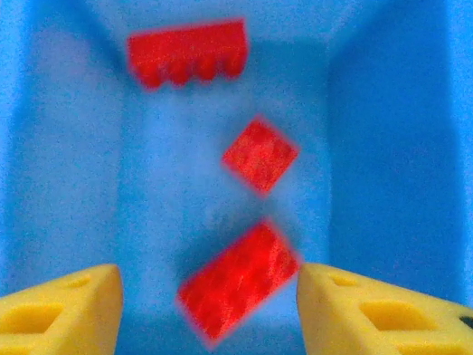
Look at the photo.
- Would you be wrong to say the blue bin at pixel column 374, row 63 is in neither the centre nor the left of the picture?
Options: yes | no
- no
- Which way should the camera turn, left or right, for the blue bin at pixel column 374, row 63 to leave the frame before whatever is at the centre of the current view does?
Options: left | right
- left
